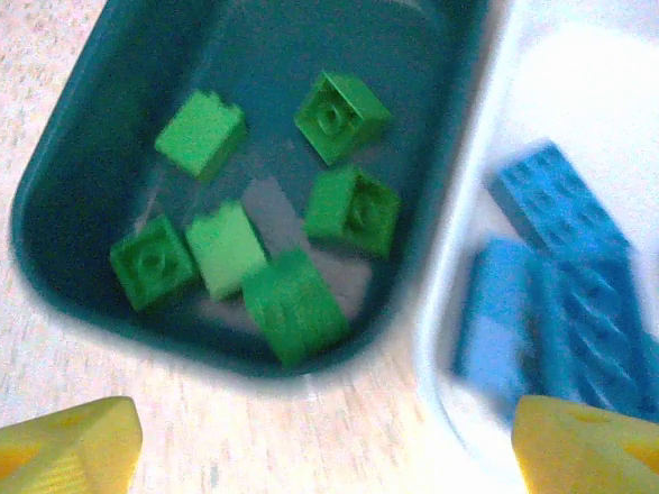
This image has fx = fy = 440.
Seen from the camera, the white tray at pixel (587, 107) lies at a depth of 0.240m.
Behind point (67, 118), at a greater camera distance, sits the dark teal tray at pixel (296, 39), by 0.074m.
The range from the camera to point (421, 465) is 0.199m.
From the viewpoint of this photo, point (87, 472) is 0.073m away.
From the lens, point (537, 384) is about 0.171m away.
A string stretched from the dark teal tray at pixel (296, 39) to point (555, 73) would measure 0.148m.
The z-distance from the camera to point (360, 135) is 0.225m.
